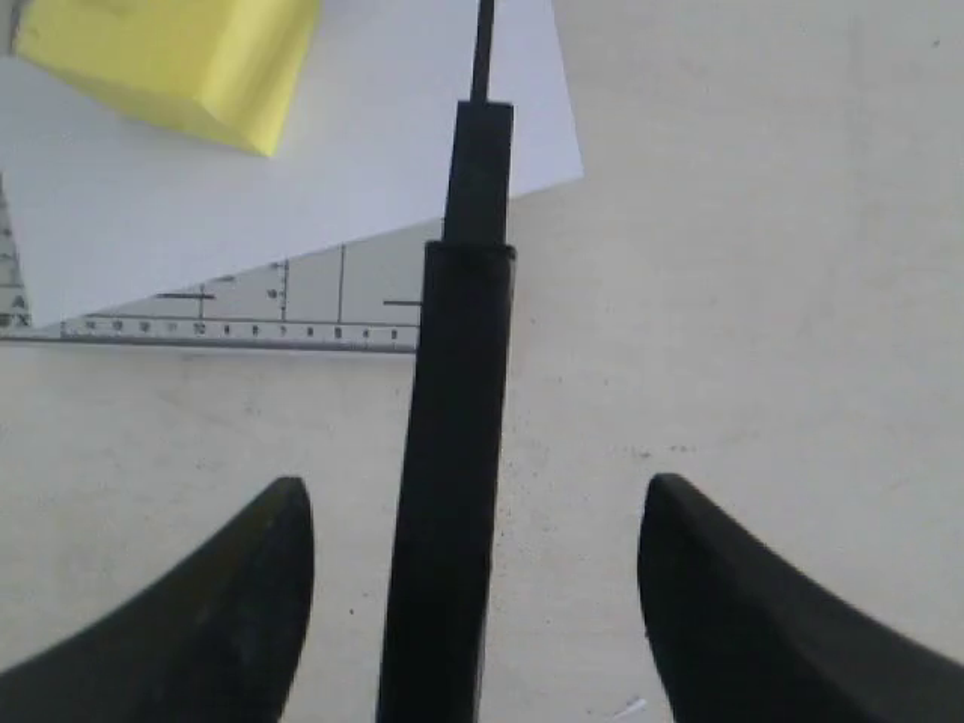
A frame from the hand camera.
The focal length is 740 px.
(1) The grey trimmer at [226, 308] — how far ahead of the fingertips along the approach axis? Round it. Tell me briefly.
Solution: 16 centimetres more.
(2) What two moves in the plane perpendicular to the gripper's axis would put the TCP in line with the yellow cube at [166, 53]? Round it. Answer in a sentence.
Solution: It's 9 centimetres to the left and 7 centimetres up.
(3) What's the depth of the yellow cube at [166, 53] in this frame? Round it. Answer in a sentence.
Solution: I'd say 21 centimetres.
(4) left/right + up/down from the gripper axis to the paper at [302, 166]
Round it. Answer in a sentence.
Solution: The alignment correction needed for the paper at [302, 166] in the gripper's frame is 6 centimetres to the left and 3 centimetres up.
